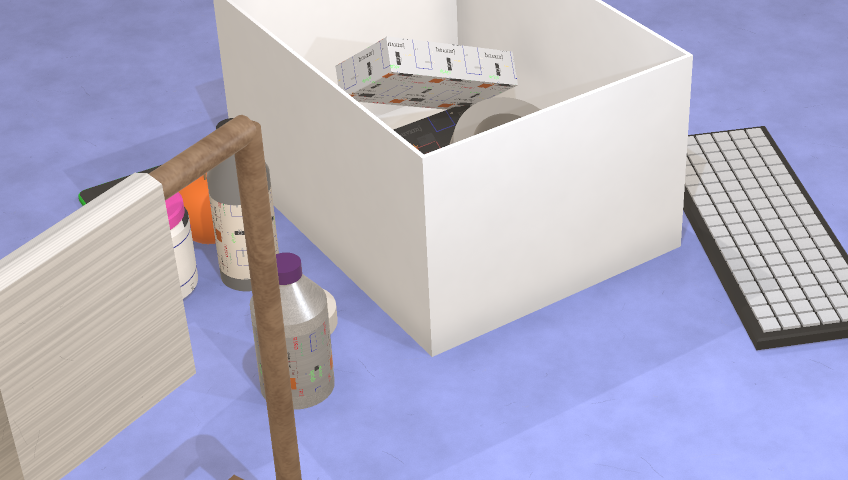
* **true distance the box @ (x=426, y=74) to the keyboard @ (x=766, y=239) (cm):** 38
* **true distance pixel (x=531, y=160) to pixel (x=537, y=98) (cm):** 32
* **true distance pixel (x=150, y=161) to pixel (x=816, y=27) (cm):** 83
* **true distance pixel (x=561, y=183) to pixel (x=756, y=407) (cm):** 27
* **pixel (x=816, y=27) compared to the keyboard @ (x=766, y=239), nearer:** keyboard @ (x=766, y=239)
